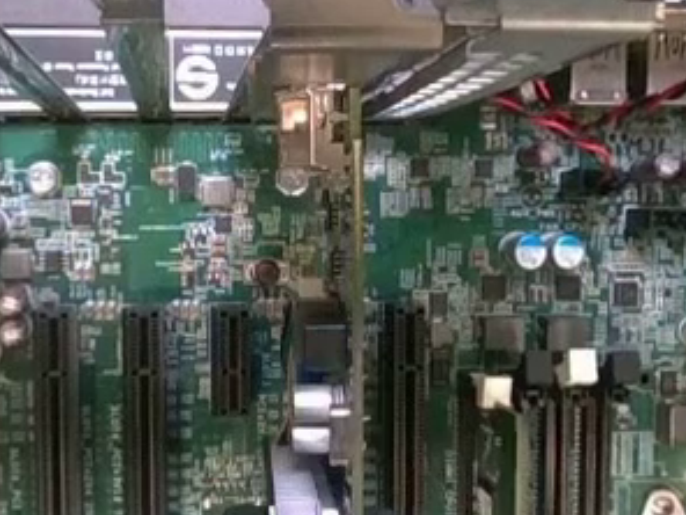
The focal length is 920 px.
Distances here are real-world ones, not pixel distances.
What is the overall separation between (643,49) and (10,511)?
18.1 centimetres

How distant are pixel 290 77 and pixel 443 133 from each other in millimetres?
77

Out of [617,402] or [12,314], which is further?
[617,402]

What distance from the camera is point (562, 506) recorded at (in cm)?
22.9

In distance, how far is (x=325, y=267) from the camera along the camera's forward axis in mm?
219

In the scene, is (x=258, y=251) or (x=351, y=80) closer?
(x=351, y=80)

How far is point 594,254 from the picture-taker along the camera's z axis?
0.758 ft

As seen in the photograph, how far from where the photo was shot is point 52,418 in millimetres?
204

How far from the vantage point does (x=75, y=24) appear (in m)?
0.107

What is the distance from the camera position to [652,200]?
0.232 m

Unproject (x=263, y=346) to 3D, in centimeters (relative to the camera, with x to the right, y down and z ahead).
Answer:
(-1.9, 2.1, 21.7)

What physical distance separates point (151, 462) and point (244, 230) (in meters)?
0.059

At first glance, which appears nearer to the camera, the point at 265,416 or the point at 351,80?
the point at 351,80

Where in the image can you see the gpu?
[304, 479]

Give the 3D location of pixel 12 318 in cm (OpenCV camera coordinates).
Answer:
(-7.5, 1.4, 20.0)

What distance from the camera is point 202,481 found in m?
0.216

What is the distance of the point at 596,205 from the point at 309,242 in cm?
7.1

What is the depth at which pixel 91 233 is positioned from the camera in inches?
8.23
